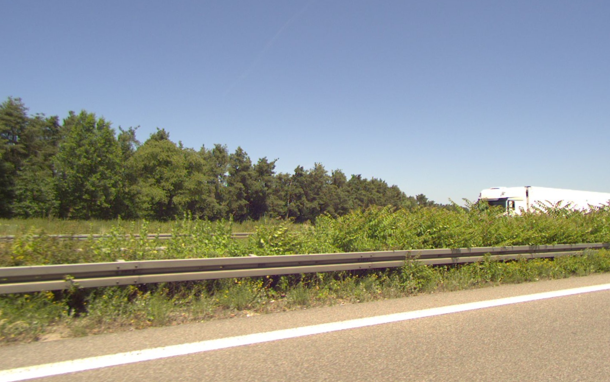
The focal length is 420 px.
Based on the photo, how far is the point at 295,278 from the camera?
7311 mm

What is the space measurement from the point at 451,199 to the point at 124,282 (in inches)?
347

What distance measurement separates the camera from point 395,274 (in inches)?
311

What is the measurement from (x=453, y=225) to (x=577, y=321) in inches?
149

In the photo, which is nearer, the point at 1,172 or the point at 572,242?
the point at 572,242

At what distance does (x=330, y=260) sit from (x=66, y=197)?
203 ft

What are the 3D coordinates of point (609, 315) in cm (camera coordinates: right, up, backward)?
(443, -175, -602)

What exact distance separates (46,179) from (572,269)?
211ft

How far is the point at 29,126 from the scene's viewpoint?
56.7 meters

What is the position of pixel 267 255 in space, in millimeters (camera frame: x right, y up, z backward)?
(-583, -969, -6502)

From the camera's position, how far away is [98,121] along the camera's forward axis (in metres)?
58.9

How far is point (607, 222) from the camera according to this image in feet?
41.8

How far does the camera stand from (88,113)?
57511 millimetres

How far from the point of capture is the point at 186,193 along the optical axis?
61.1 metres

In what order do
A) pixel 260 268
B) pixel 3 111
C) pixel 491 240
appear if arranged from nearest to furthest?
pixel 260 268 → pixel 491 240 → pixel 3 111

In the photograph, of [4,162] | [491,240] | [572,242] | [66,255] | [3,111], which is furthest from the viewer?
[3,111]

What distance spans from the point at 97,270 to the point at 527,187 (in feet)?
107

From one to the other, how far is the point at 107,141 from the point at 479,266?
200 feet

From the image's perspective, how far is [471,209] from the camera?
34.3 feet

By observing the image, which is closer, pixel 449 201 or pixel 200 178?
pixel 449 201

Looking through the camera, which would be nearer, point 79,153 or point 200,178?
point 79,153

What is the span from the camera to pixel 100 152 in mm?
59342

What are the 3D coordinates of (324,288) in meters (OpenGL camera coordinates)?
(0.34, -1.59, -7.03)
